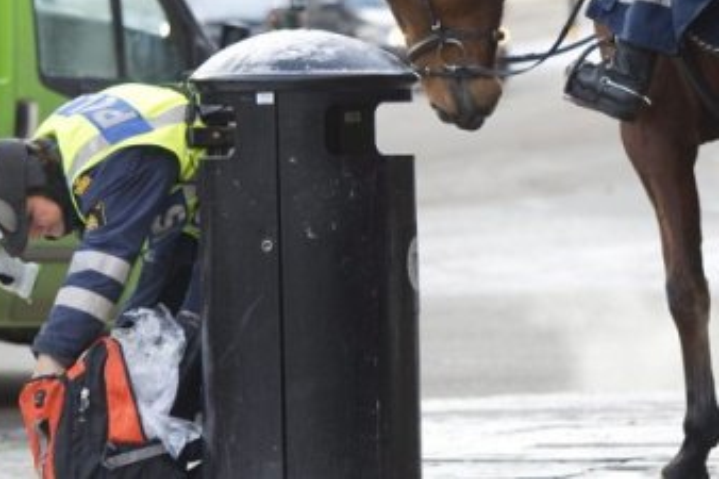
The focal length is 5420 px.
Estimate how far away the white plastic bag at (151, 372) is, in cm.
1354.7
